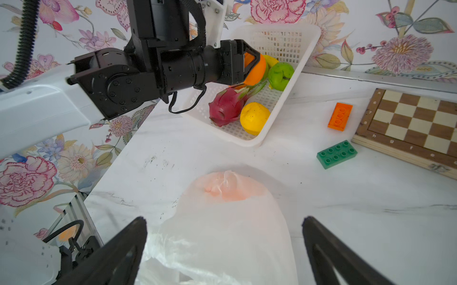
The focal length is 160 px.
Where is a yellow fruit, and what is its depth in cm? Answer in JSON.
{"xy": [254, 115], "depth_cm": 37.8}
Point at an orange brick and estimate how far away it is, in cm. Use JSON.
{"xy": [338, 120], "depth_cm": 36.5}
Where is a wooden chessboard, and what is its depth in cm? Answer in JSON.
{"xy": [408, 125], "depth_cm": 29.5}
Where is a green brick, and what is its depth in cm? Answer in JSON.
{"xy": [341, 151], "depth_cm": 32.4}
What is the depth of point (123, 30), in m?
0.571
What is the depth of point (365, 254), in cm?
26.5
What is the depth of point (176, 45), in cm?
21.0
